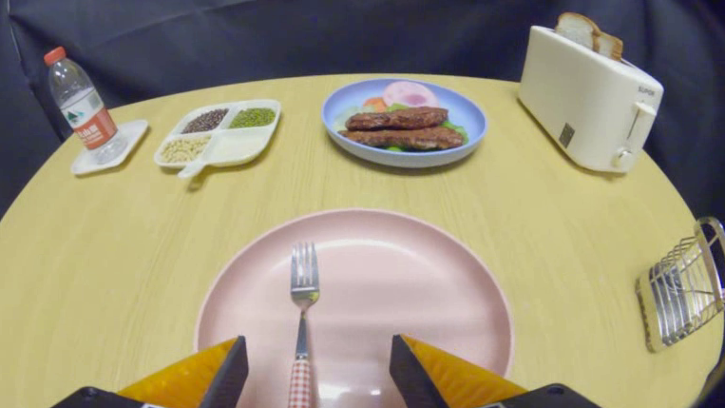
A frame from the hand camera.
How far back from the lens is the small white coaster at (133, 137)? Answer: Around 38.3 cm.
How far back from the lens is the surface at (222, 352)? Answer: Around 11.6 cm.
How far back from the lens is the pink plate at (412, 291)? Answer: Around 21.4 cm.
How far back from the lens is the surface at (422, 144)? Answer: Around 31.6 cm.
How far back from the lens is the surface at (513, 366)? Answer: Around 16.8 cm.
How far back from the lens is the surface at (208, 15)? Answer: Around 47.6 cm.
